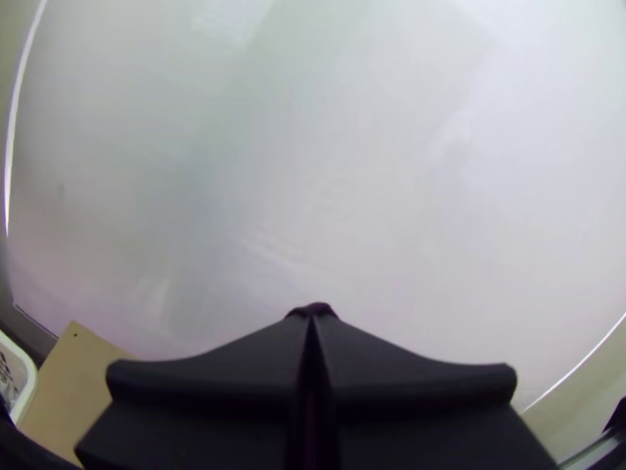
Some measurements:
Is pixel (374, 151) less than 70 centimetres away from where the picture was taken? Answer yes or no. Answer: yes
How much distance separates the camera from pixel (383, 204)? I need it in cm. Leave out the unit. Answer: 45.8
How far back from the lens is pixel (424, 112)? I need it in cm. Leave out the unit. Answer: 39.2
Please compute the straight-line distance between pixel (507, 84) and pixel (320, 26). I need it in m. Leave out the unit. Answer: 0.303
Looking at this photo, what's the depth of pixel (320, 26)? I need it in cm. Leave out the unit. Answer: 33.9
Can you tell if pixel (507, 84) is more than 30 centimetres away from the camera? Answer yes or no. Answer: yes
